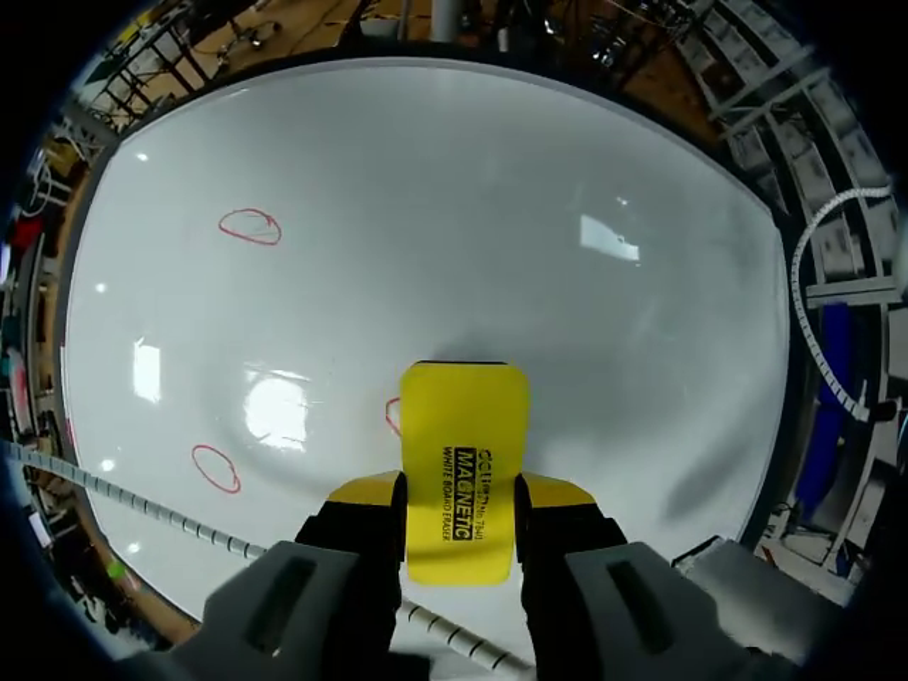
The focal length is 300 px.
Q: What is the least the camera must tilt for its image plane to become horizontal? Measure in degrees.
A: around 4°
